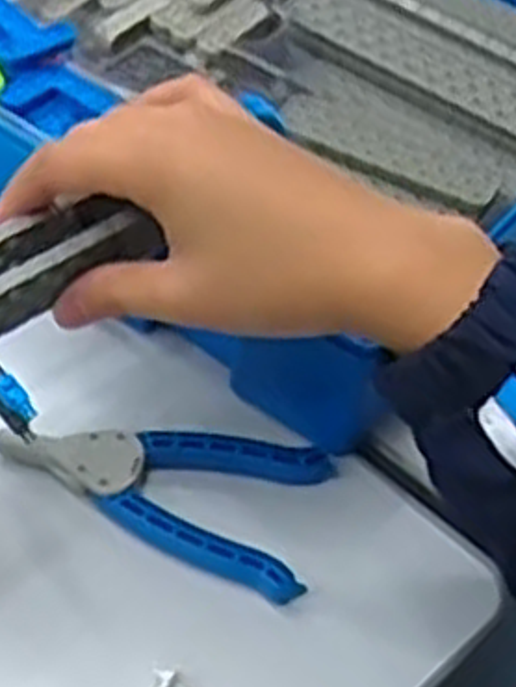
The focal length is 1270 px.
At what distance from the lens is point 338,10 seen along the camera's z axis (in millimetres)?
646

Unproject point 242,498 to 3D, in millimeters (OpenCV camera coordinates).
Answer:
(-6, 62, 509)

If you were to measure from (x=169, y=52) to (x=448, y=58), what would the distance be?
13.1cm

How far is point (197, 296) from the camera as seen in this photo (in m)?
0.425

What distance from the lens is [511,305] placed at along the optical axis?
39.1cm

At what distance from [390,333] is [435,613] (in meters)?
0.133

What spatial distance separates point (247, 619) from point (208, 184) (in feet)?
0.535

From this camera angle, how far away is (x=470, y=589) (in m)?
0.486

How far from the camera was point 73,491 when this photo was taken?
1.624ft

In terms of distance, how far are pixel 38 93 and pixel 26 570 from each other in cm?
21.4

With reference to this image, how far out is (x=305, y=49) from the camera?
0.628m

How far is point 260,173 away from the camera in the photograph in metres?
0.418

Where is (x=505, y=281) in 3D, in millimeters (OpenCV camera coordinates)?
(74, -18, 394)

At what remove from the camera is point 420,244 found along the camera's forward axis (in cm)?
40.3

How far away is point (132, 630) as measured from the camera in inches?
18.09

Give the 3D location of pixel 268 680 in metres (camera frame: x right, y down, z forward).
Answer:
(0.004, 0.122, 0.453)

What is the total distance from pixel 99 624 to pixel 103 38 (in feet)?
0.952
